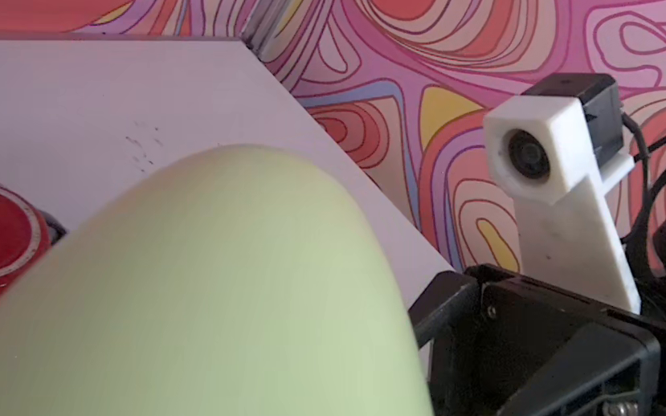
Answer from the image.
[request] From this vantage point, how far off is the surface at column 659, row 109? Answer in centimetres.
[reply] 61.7 centimetres
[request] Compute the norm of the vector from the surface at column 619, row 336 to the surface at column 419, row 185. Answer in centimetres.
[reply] 67.6 centimetres
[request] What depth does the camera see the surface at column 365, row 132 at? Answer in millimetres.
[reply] 875 millimetres
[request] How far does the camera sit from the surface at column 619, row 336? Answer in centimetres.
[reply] 17.0 centimetres
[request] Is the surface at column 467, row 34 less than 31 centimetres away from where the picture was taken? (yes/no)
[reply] no
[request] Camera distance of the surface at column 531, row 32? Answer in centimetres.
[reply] 68.3 centimetres
